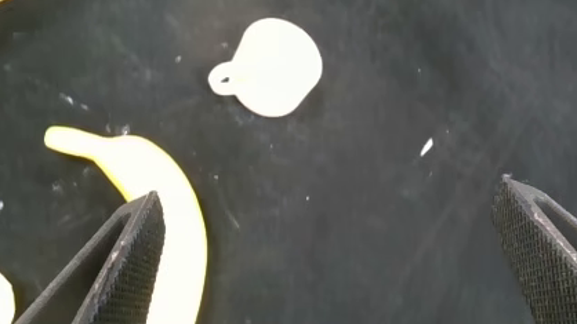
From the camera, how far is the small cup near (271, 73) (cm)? 28.1 cm
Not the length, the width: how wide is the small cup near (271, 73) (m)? 0.053 m
